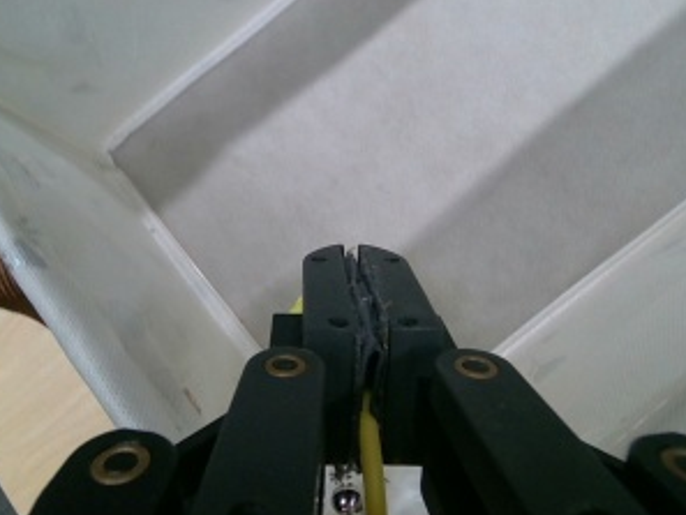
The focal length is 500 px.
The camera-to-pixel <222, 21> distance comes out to 32.6 cm.
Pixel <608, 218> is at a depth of 31.4 cm.
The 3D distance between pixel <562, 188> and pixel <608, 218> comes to 3.2 cm.
